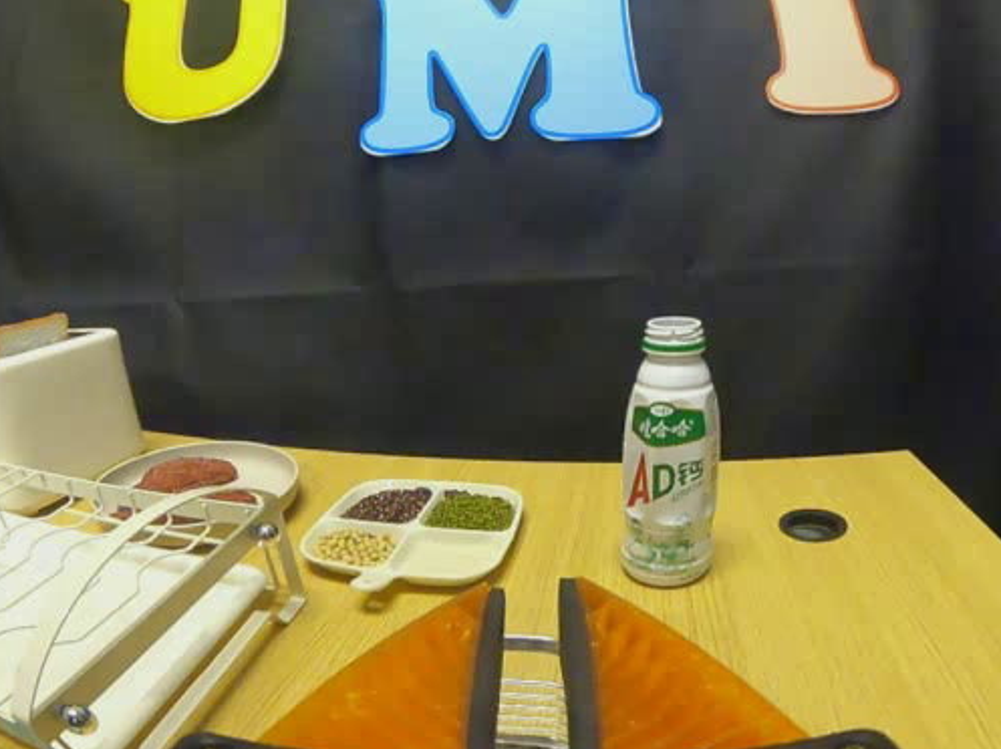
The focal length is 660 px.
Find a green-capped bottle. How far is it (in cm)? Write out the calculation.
Position in the image: (669, 454)
Endpoints: (623, 450), (720, 453)
Apparent size = sqrt((720 - 623)**2 + (453 - 450)**2) = 97 px
Physical size ~ 6.0 cm
Distance from the camera = focal length * physical size / apparent size = 660 * 6.0 / 97 = 40.8 cm
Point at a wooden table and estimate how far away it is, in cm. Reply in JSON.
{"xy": [965, 665], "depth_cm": 26.0}
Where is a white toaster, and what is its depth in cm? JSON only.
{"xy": [23, 395], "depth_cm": 46.3}
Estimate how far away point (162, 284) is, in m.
0.77
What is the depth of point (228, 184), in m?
0.74
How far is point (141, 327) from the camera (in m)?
0.77
